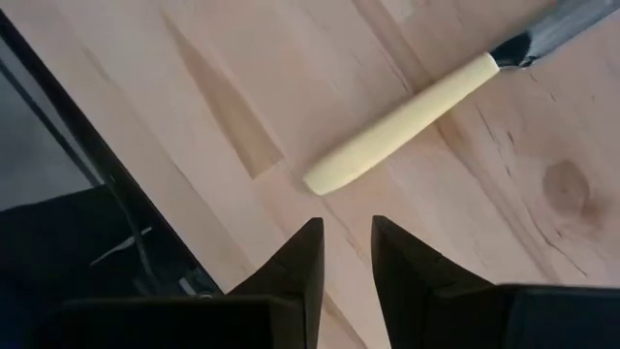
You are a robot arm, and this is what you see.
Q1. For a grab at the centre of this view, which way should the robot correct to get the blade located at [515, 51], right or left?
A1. right

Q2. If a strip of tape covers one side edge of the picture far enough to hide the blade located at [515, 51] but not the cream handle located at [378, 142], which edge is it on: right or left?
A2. right

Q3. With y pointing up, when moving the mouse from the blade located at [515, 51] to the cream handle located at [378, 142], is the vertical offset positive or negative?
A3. negative

